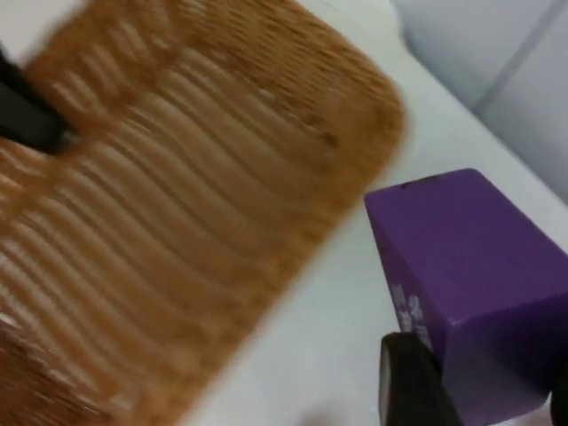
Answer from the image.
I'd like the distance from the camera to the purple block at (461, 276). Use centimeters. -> 10.9cm
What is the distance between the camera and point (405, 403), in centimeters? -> 8.4cm
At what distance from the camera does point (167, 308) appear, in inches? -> 17.8in
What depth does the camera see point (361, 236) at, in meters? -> 0.492m
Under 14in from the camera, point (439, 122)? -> no
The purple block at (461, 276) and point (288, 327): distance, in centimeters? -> 36.1cm
